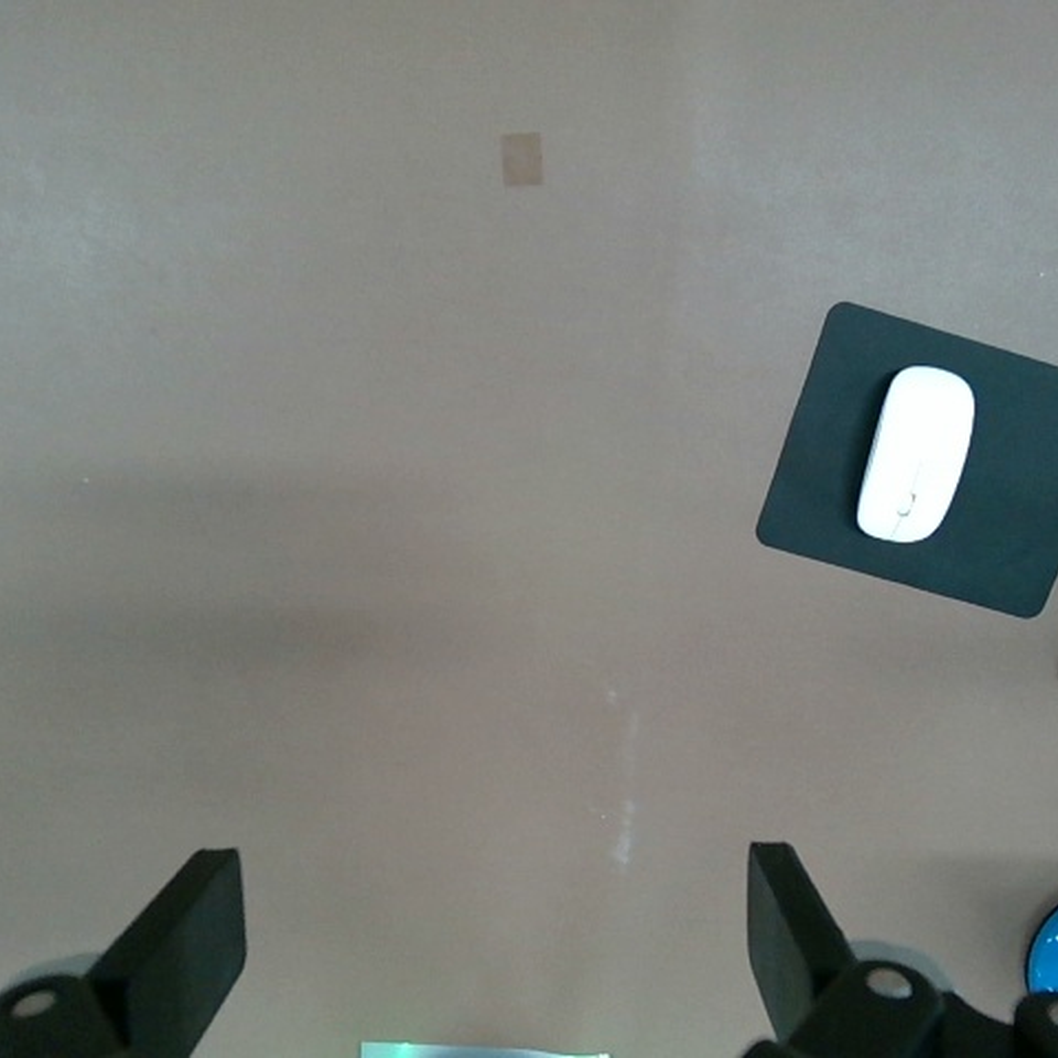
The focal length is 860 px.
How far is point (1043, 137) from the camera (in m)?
0.509
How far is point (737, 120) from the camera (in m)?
0.506
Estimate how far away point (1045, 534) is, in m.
0.567
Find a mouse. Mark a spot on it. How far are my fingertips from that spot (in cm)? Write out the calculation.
Where the fingertips would meet: at (499, 861), depth ≈ 16.4 cm
Mouse: at (915, 461), depth ≈ 52.8 cm
Ahead = object depth − fingertip depth = 52.8 − 16.4 = 36.4 cm
Right of the fingertips ≈ 23.5 cm
Down from the fingertips ≈ -11.0 cm
Straight-line distance = √(ahead² + right² + down²) = √(36.4² + 23.5² + (-11.0)²) = 44.7 cm
